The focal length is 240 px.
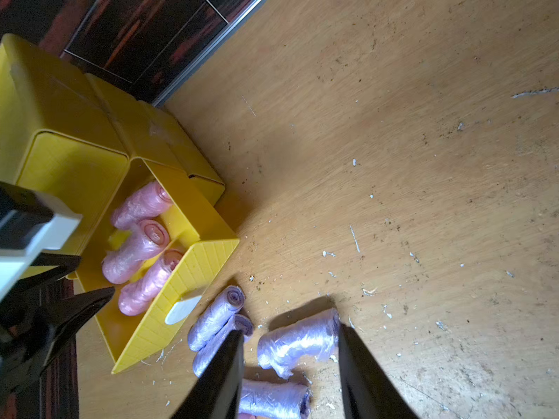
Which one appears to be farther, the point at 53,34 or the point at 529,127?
the point at 53,34

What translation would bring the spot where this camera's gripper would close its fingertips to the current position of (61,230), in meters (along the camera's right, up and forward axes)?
(-0.163, 0.036, 0.081)

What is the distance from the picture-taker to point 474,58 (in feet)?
0.774

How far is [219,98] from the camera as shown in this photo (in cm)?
42.0

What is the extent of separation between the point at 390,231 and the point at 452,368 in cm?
13.2

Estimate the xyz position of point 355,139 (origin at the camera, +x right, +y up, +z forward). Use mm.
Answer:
(95, 81, 290)

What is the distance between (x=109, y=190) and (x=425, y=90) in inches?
14.37

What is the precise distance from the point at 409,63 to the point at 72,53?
53.6 centimetres

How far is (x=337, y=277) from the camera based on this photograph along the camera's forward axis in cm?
28.4

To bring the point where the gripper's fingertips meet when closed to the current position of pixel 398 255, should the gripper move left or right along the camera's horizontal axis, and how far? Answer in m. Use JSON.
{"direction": "right", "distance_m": 0.127}

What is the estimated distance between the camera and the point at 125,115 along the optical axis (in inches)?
12.59

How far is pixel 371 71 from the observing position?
0.946 feet

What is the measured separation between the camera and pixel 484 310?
0.701ft

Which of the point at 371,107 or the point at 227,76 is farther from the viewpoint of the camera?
the point at 227,76

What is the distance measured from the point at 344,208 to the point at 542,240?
175 mm

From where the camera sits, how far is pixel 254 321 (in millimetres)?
336

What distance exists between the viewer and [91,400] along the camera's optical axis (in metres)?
0.520

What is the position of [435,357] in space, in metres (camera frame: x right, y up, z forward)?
(0.154, -0.136, 0.229)

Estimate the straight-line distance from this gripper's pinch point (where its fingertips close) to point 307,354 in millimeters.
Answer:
206

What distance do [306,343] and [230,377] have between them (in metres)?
0.205

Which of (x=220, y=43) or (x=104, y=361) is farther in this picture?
(x=104, y=361)

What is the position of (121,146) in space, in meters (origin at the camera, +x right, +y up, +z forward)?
(-0.166, 0.063, 0.251)

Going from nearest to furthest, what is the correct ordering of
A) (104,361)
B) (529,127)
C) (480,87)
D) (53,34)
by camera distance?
(529,127), (480,87), (53,34), (104,361)

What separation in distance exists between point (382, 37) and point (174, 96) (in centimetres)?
40.1

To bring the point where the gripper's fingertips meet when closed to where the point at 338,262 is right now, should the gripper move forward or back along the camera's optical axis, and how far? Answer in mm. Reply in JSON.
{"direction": "forward", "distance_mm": 190}

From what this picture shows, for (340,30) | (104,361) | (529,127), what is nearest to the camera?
(529,127)

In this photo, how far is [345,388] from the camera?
0.079 metres
